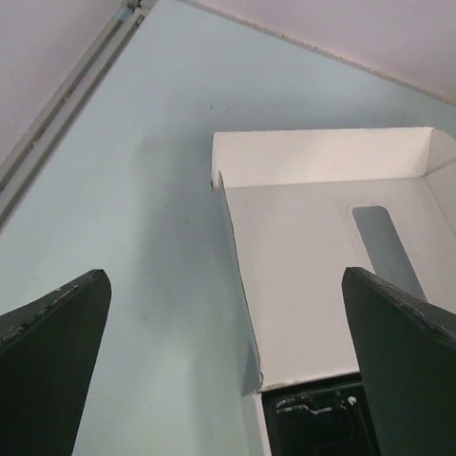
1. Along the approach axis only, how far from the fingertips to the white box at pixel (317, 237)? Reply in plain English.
The gripper's remaining advance to be level with the white box at pixel (317, 237) is 7.3 inches.
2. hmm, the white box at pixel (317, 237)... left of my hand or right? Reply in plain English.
To bring the tool in line with the white box at pixel (317, 237), nudge it right.
